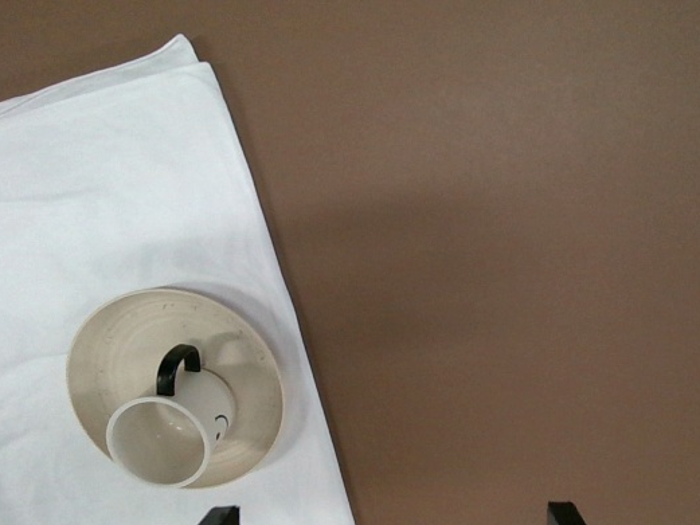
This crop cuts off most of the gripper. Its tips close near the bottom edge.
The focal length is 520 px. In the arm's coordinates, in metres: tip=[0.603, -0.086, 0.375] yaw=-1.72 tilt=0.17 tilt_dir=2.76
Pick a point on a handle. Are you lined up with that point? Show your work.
Handle: pixel (182, 352)
Where the gripper would land: (429, 279)
Gap right in the image ≈ -0.234 m
Gap up in the image ≈ -0.056 m
Image right, in the arm's axes = (cos(yaw), sin(yaw)) = (cos(-1.72), sin(-1.72)) = (-0.149, -0.989)
Image up, in the arm's axes = (-sin(yaw), cos(yaw)) = (0.989, -0.149)
Move = gap right * image right + gap up * image up = -0.234 * (-0.149, -0.989) + (-0.056) * (0.989, -0.149) = (-0.021, 0.240) m
Goal = tip + move = (0.603, -0.086) + (-0.021, 0.240) = (0.582, 0.154) m
Length of the move = sqrt((-0.021)^2 + 0.240^2) = 0.241 m
Lined up (within 0.02 m)? 0.241 >= 0.02, so no
